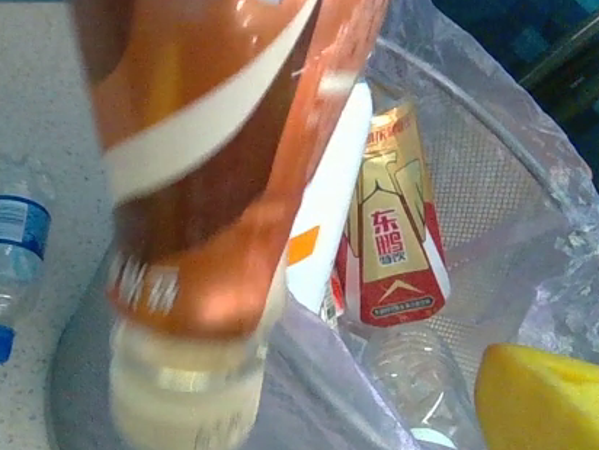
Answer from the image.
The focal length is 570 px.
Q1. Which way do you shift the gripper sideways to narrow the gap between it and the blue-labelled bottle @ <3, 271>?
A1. left

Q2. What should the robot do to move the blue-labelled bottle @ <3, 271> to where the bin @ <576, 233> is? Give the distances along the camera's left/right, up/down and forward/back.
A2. right 35 centimeters, up 3 centimeters, back 8 centimeters

